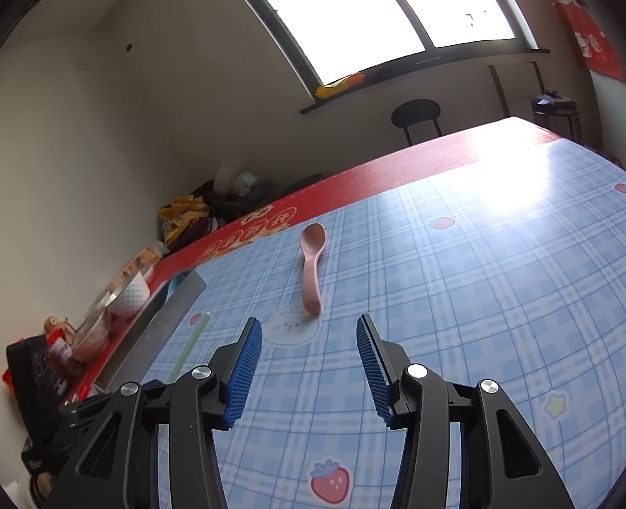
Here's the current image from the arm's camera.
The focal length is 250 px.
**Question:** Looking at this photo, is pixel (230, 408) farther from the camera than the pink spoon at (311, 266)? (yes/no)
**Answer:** no

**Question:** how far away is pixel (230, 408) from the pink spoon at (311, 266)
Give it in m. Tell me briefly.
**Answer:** The direct distance between the pink spoon at (311, 266) and pixel (230, 408) works out to 0.199 m.

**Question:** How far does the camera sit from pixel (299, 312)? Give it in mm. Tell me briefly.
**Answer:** From the viewpoint of this photo, pixel (299, 312) is 241 mm away.

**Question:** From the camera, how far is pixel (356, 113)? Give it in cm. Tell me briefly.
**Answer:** Measured from the camera, pixel (356, 113) is 107.1 cm away.

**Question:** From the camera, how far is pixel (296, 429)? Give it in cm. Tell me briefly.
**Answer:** Pixel (296, 429) has a depth from the camera of 13.9 cm.

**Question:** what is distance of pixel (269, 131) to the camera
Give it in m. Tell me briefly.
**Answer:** The distance from the camera to pixel (269, 131) is 1.190 m.

